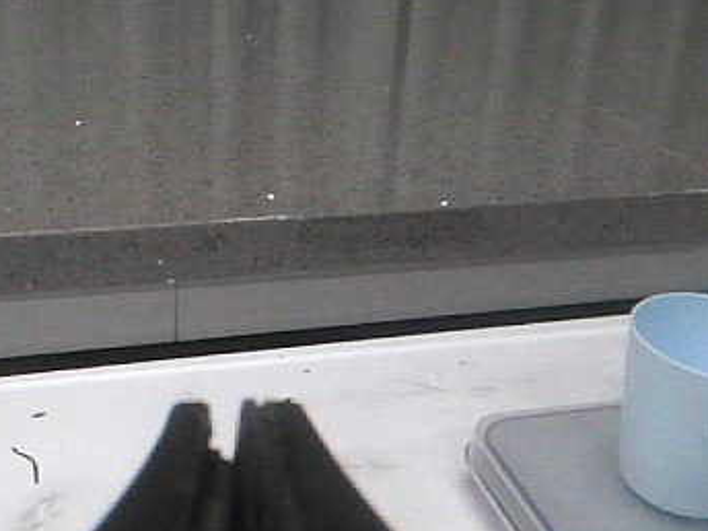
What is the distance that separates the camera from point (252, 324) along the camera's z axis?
0.65 metres

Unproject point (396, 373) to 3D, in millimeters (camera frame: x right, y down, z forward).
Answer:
(26, 68, 643)

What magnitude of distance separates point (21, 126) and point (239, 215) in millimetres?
221

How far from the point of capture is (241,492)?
11.2cm

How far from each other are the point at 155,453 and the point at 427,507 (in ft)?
1.45

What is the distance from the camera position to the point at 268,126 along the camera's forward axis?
0.76 metres

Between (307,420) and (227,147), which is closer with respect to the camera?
(307,420)

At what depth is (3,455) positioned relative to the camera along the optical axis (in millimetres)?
535

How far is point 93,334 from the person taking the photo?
0.61 meters

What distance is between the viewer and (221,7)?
1.11 meters

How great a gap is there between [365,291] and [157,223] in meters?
0.15

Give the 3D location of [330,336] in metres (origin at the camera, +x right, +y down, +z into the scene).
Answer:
(-0.016, 0.048, 0.679)

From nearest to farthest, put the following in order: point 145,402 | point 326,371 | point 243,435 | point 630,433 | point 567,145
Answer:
1. point 243,435
2. point 630,433
3. point 145,402
4. point 326,371
5. point 567,145

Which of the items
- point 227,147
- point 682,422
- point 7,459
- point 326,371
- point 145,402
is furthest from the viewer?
point 227,147

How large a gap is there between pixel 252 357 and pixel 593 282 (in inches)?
9.72

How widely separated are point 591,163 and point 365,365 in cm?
22.3

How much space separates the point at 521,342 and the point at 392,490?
0.619 ft

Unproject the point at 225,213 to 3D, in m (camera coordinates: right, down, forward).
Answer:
(-0.079, -0.032, 0.613)

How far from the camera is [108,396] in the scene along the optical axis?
595mm

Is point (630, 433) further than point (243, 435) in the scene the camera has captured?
Yes

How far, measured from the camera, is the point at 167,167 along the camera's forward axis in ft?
2.20

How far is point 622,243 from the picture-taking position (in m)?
0.70
